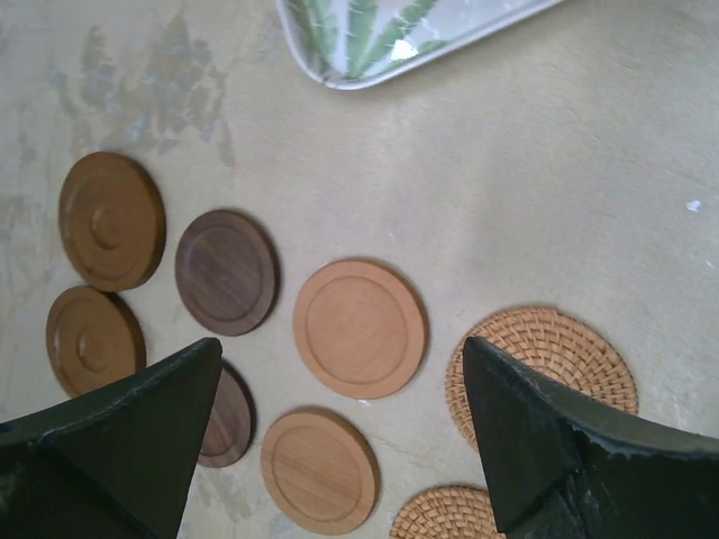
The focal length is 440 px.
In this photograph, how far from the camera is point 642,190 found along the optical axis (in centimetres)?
21.3

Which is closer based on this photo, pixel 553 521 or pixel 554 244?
pixel 553 521

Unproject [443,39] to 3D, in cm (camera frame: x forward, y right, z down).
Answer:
(23.6, 4.3, -12.7)

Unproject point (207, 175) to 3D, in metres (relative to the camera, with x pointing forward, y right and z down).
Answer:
(0.312, -0.113, -0.070)

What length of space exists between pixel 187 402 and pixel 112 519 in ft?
0.122

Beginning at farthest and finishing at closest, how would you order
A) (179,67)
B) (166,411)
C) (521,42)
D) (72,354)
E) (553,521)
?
(72,354) → (179,67) → (521,42) → (166,411) → (553,521)

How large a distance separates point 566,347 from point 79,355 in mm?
386

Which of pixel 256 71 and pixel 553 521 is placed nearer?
pixel 553 521

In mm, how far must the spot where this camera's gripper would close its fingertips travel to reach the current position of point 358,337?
127

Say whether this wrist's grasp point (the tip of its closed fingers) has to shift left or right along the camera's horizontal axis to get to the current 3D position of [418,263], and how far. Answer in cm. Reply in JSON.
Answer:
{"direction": "right", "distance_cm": 4.0}

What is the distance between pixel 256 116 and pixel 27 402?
1.234ft

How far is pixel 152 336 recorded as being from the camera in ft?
1.151

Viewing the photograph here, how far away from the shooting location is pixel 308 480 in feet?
0.991

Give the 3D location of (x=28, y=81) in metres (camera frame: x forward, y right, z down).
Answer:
(0.371, -0.289, -0.165)

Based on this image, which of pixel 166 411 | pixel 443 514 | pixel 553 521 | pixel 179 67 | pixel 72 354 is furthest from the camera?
pixel 72 354

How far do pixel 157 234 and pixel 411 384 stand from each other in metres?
0.215

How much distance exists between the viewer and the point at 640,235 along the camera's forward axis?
0.708ft

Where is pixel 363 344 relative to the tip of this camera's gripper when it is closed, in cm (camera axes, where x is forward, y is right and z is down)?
(12.6, 0.7, 1.9)

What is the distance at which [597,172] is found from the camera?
22.0 centimetres

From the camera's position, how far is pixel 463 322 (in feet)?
0.836

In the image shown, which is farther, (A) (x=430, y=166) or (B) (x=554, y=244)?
(A) (x=430, y=166)

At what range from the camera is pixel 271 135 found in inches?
11.34

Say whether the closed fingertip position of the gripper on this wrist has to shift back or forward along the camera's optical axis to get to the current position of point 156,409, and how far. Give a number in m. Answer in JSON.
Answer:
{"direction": "back", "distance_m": 0.047}

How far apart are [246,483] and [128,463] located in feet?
0.898

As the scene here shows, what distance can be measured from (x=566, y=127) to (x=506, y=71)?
4.4 centimetres

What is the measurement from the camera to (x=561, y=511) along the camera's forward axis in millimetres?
77

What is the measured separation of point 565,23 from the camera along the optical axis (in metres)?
0.217
